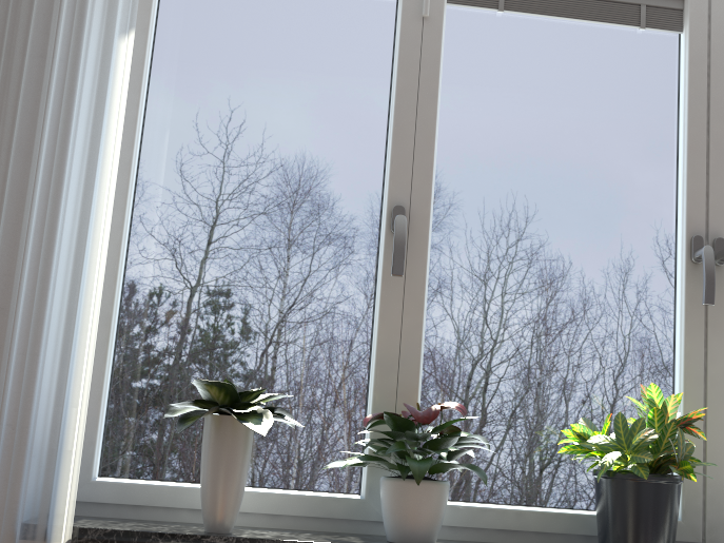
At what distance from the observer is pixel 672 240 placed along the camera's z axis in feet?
7.74

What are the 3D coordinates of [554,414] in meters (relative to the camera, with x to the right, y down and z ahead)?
(0.47, 0.35, 2.25)

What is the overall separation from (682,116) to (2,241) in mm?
1667

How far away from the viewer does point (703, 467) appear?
223 centimetres

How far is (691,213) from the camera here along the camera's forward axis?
234 centimetres

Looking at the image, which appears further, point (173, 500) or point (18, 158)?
point (173, 500)

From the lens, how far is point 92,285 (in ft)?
6.16

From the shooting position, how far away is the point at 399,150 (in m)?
2.30

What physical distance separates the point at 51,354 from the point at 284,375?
1.86 ft

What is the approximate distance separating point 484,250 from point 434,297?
175mm

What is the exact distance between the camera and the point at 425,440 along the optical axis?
6.52 ft

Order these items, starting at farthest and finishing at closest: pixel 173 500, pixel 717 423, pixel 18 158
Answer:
pixel 717 423 → pixel 173 500 → pixel 18 158

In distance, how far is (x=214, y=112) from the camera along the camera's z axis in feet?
7.61

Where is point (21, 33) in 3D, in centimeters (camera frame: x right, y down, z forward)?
(-71, -50, 198)

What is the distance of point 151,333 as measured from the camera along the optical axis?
221 centimetres

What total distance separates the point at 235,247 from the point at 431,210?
0.48m

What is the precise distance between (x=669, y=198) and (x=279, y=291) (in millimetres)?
1024

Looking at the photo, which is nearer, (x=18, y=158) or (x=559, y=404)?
(x=18, y=158)

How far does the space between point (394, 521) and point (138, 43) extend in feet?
4.21

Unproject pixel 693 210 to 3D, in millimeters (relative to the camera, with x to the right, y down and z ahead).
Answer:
(838, -154, 2337)

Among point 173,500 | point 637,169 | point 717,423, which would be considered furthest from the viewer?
point 637,169

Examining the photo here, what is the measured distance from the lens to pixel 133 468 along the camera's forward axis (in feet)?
7.05

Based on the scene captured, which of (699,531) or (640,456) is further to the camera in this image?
(699,531)
